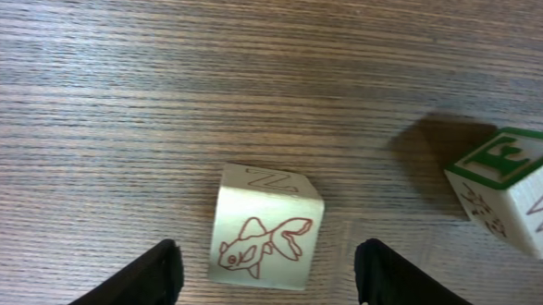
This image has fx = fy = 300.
The z-distance from the camera to the point at x=114, y=80 is 10.3 cm.
The z-distance from the camera to the point at x=405, y=208 is 12.2 cm.
The z-distance from the camera to the point at x=314, y=128 is 11.2 cm.
